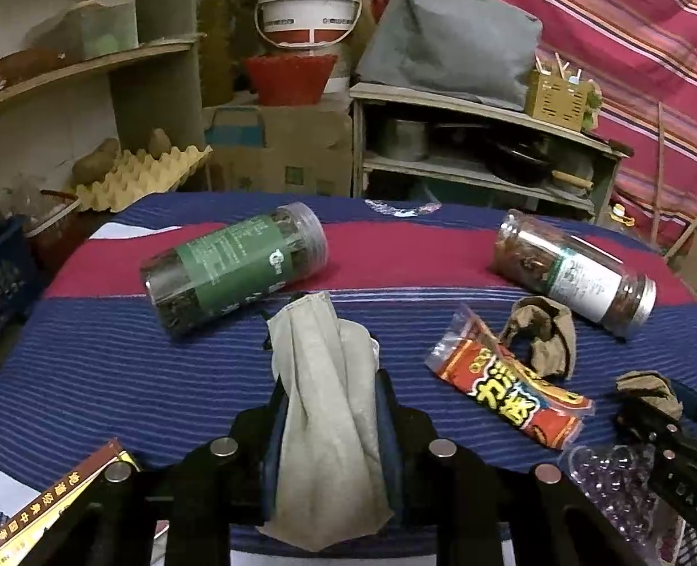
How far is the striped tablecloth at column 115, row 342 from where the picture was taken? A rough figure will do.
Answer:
About 8 inches.
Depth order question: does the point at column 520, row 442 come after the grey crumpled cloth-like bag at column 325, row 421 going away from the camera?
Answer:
Yes.
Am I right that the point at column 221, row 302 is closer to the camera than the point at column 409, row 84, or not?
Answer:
Yes.
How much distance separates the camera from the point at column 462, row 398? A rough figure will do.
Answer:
About 8 inches.
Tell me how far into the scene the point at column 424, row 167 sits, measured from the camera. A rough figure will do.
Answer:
About 36 inches.
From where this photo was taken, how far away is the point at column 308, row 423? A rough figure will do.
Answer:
About 4 inches.
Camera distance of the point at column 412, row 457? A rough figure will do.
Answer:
About 3 inches.
